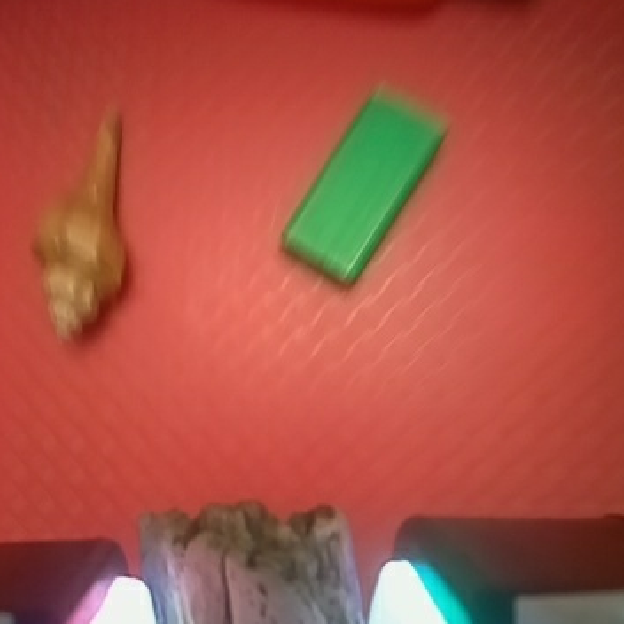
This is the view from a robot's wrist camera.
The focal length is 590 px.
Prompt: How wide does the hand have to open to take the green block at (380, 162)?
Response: About 0.028 meters across.

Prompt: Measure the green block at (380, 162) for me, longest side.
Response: I'd put the green block at (380, 162) at 0.064 meters.

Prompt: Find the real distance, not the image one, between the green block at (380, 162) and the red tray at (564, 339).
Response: I'd say 0.088 meters.

